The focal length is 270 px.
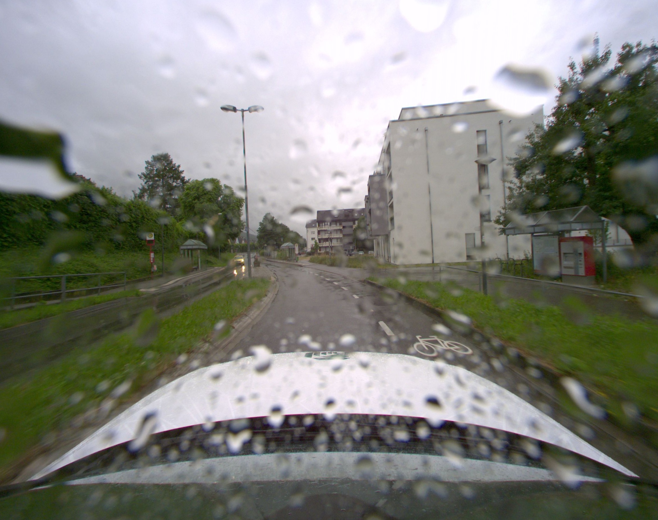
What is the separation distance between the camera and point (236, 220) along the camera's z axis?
173ft

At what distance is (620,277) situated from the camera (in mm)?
10448

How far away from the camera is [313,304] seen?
7.90 metres

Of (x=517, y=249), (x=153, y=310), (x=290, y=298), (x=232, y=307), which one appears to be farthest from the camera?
(x=517, y=249)

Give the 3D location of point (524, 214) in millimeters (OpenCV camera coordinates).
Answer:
(9138, -2104, 12842)

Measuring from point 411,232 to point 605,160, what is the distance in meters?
15.4

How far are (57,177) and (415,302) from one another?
17902 millimetres

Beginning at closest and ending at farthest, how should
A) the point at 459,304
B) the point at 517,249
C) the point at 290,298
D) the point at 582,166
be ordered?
1. the point at 459,304
2. the point at 290,298
3. the point at 582,166
4. the point at 517,249

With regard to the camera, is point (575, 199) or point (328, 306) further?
point (575, 199)

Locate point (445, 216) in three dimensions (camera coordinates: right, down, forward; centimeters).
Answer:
(1062, -397, 2489)

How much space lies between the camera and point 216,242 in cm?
4526

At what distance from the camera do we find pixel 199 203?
47893 mm

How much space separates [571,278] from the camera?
11428mm

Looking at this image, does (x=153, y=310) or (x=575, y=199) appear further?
(x=575, y=199)

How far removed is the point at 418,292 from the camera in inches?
319

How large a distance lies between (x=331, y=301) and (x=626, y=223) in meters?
14.2

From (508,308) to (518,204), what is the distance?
33.3 feet

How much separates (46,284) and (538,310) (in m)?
16.0

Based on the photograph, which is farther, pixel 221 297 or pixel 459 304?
pixel 221 297

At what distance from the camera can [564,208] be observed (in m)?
11.3

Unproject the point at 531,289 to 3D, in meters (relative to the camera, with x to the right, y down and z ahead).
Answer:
(7.46, 1.08, 10.27)

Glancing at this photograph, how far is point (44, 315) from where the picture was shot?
706 centimetres

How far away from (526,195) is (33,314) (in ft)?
60.2
